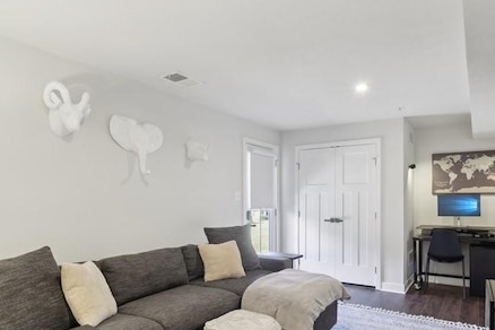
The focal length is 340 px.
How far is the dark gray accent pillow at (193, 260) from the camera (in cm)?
337.5
